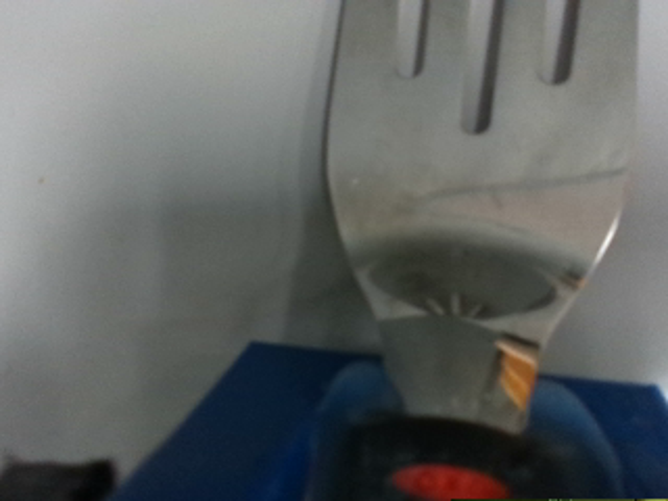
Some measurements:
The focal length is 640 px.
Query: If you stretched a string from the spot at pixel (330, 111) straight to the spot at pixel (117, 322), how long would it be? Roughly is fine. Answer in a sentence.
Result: The straight-line distance between the spot at pixel (330, 111) and the spot at pixel (117, 322) is 45 millimetres.
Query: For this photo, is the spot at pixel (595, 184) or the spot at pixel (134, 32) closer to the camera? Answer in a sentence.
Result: Of the spot at pixel (595, 184) and the spot at pixel (134, 32), the camera is closer to the spot at pixel (595, 184).
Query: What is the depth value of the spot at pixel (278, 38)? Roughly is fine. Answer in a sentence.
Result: In this image, the depth of the spot at pixel (278, 38) is roughly 101 millimetres.
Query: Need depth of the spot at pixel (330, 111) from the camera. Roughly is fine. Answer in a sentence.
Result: The spot at pixel (330, 111) lies at roughly 92 millimetres from the camera.
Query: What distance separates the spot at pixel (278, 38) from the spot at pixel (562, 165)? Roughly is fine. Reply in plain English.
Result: Straight-line distance, the spot at pixel (278, 38) to the spot at pixel (562, 165): 48 millimetres.
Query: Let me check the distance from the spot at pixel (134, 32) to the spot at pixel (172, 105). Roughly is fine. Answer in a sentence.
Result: The spot at pixel (134, 32) and the spot at pixel (172, 105) are 15 millimetres apart.
